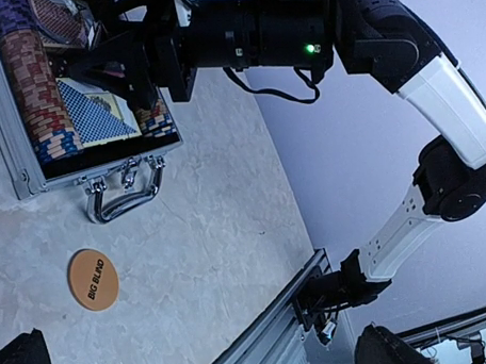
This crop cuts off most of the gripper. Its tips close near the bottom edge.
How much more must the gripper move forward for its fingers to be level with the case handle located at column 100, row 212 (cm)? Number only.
19.1
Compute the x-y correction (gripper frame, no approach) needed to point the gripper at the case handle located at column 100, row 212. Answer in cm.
7.8 to the left; 7.5 down
